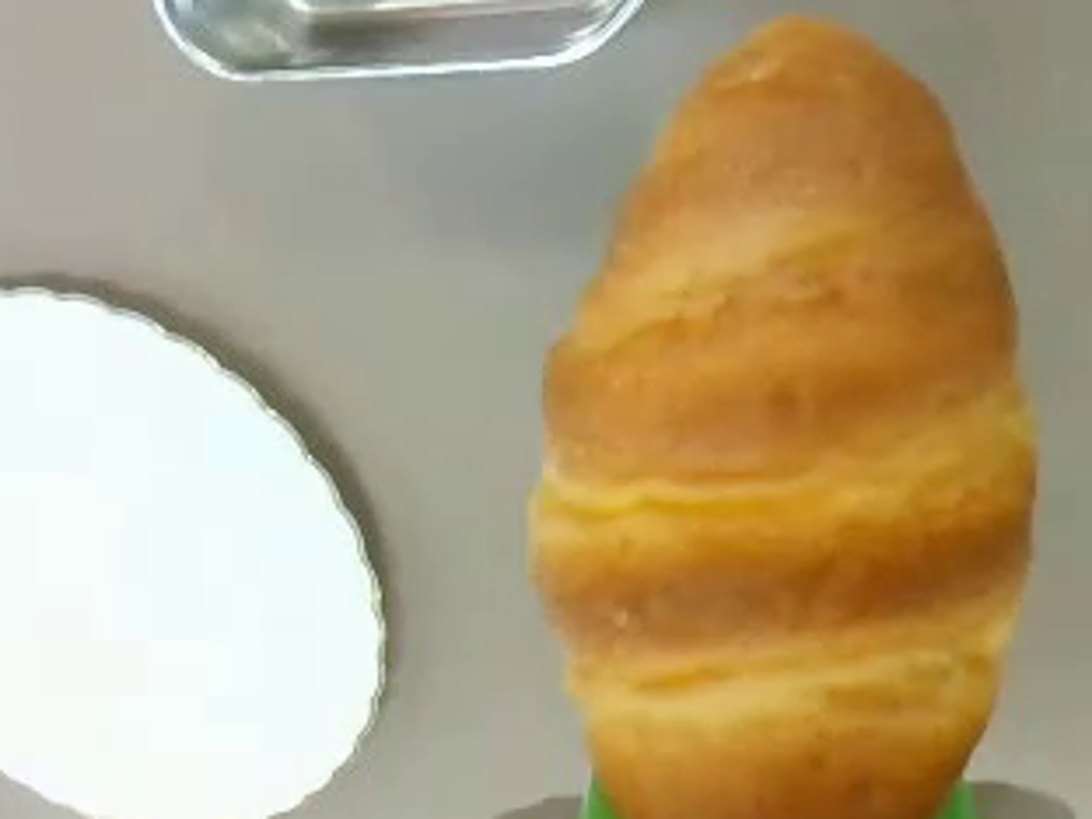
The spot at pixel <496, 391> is 0.000 m above the tabletop.
